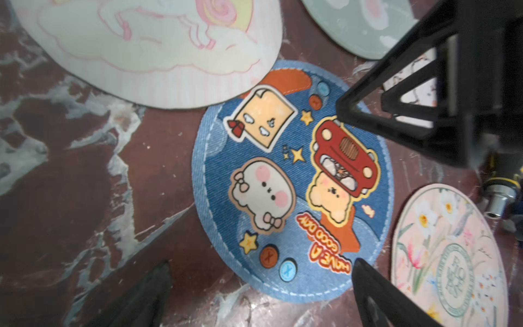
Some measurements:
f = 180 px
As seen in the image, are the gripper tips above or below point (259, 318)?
above
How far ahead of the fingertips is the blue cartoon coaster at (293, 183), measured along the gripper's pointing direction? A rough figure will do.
approx. 2 in
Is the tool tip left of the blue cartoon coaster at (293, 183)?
yep
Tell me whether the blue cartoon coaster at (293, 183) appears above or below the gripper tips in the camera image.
above
